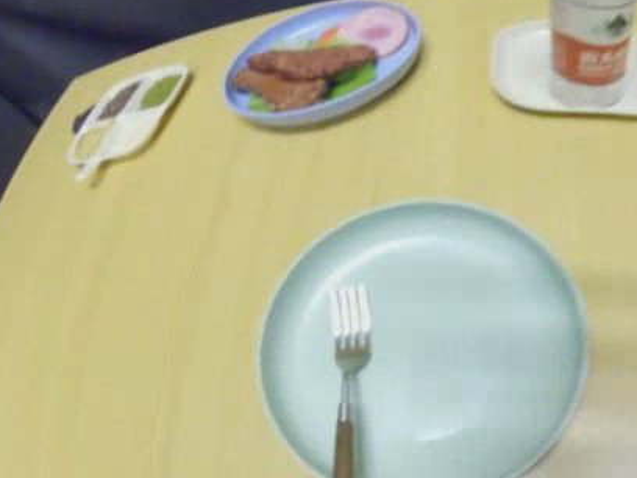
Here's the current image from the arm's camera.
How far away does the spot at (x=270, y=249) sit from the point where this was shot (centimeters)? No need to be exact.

40 centimeters

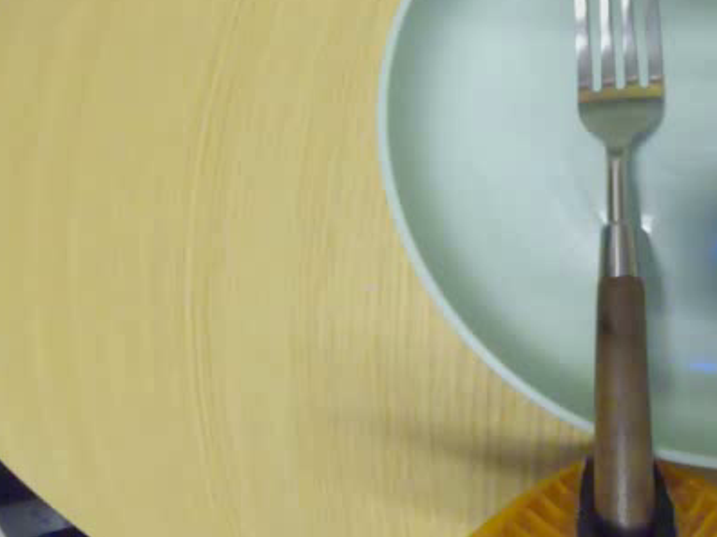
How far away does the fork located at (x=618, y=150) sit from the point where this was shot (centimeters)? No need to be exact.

14 centimeters

